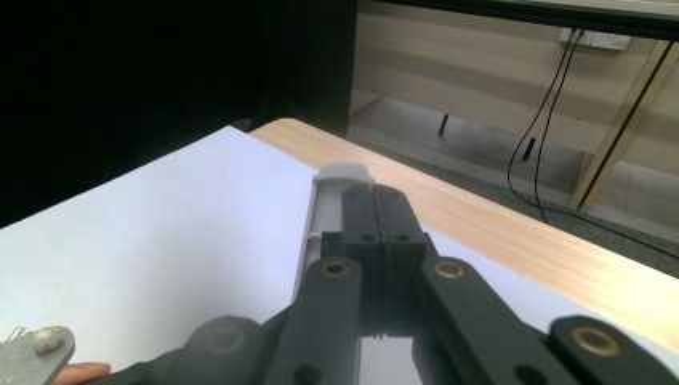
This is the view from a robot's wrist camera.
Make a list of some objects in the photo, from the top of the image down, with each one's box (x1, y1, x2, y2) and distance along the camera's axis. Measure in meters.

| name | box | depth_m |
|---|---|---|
| white power outlet | [559, 27, 596, 45] | 1.038 |
| black power cable | [506, 30, 679, 260] | 1.077 |
| white paper sheet | [0, 128, 591, 385] | 0.293 |

